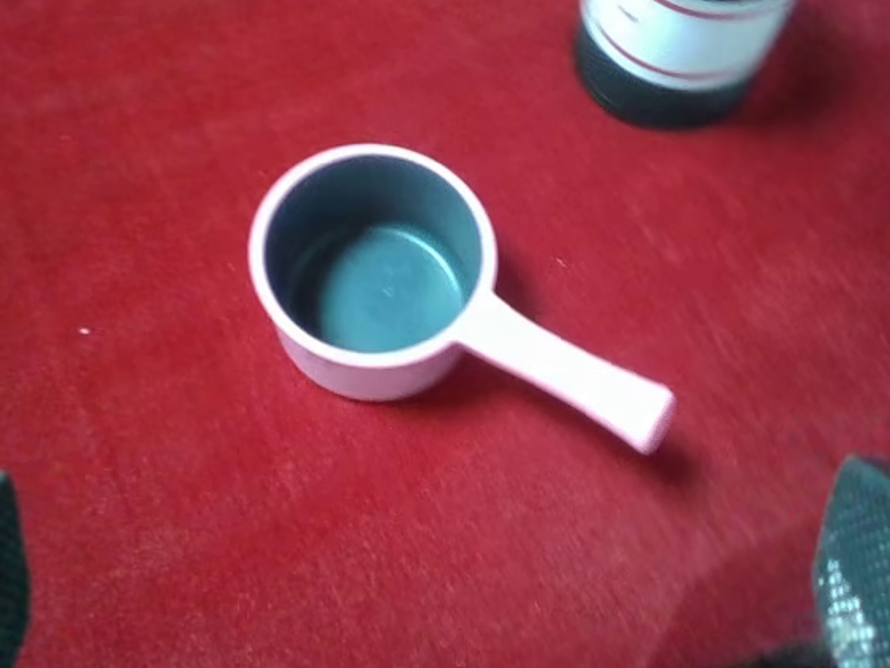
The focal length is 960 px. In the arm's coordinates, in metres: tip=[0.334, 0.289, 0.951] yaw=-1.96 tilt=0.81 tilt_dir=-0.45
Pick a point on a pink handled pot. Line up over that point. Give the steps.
Pink handled pot: pixel (371, 279)
Spot straight below the gripper: (359, 641)
Error right in the picture ~ 0.004 m
Error up in the picture ~ 0.140 m
Picture right, in the arm's axes = (cos(yaw), sin(yaw)) = (cos(-1.96), sin(-1.96)) = (-0.379, -0.925)
Picture up, in the arm's axes = (-sin(yaw), cos(yaw)) = (0.925, -0.379)
Move = error right * picture right + error up * picture up = 0.004 * (-0.379, -0.925) + 0.140 * (0.925, -0.379) = (0.128, -0.057) m
New position = tip + move = (0.334, 0.289) + (0.128, -0.057) = (0.462, 0.232) m
Distance to move = sqrt(0.128**2 + (-0.057)**2) = 0.140 m
Lined up before the move (within 0.02 m)? 0.140 >= 0.02, so no
